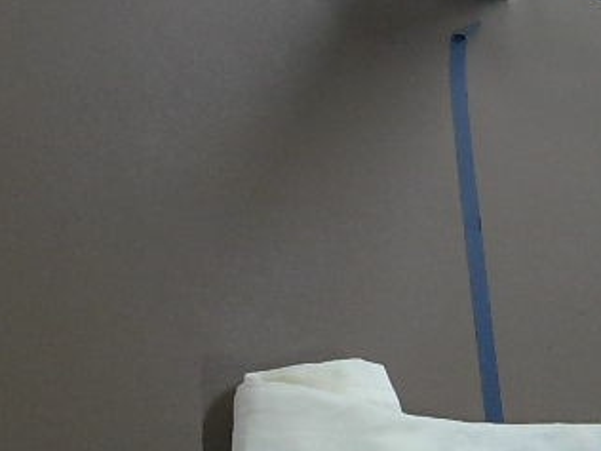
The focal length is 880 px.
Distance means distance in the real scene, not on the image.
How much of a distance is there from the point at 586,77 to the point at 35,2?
299 mm

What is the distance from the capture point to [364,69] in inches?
16.79

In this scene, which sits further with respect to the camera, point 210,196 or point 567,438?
point 567,438

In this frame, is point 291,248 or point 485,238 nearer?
point 291,248

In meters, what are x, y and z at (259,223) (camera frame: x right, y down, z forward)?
(-0.017, -0.001, 0.364)

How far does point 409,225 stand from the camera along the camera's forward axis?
40.2 cm

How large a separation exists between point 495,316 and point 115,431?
18.7cm

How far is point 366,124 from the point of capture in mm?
414

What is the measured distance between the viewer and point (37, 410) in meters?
0.289

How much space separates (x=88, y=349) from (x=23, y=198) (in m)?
0.060

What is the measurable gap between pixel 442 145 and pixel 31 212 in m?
0.202

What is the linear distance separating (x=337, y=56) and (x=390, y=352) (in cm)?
14.2

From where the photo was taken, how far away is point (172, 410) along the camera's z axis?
31.3 centimetres

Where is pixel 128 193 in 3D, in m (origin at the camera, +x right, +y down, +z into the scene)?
(-0.066, -0.013, 0.340)

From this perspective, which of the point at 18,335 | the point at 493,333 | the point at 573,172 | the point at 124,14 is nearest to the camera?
the point at 18,335

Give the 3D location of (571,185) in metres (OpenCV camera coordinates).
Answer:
(0.136, -0.019, 0.464)

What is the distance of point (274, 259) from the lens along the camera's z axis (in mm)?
360

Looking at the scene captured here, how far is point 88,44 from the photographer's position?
0.359 m

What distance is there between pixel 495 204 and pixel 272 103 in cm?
12.0

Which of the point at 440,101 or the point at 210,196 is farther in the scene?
the point at 440,101

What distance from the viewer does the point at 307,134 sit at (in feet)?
1.294

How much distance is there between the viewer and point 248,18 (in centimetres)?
40.5

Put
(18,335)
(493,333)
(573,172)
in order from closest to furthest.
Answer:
(18,335) < (493,333) < (573,172)
